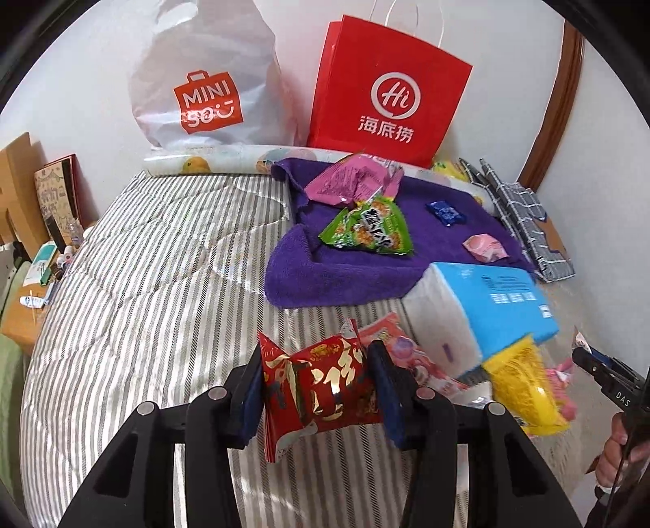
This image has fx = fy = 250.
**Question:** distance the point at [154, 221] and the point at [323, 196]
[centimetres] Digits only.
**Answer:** 20.2

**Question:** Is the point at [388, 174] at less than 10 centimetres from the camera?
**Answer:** no

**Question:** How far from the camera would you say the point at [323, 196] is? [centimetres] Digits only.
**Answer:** 28.2

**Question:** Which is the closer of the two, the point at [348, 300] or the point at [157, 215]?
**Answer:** point at [348, 300]

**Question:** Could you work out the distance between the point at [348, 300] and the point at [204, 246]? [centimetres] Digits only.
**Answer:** 14.6

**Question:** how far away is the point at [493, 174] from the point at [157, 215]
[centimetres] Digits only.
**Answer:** 58.8

